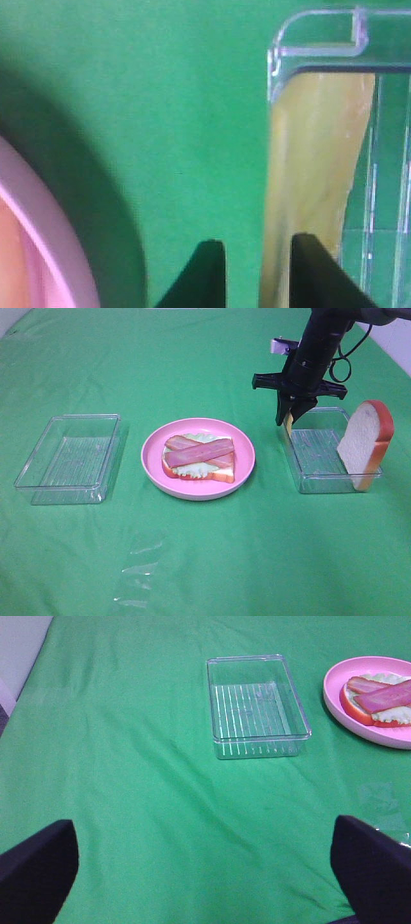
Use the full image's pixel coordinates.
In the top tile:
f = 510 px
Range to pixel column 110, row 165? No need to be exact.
8 inches
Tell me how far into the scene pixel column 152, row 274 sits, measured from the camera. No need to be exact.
8 inches
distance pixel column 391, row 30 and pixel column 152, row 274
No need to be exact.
5 inches
